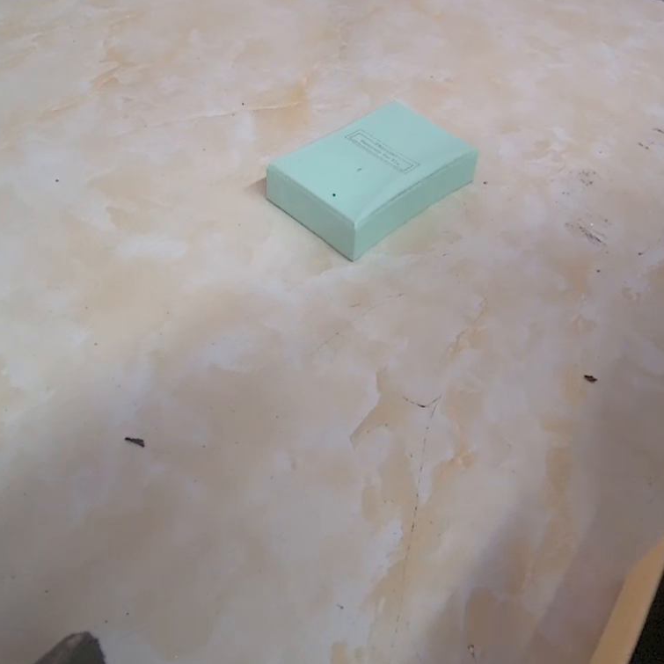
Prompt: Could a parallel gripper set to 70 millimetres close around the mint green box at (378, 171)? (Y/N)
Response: Y.

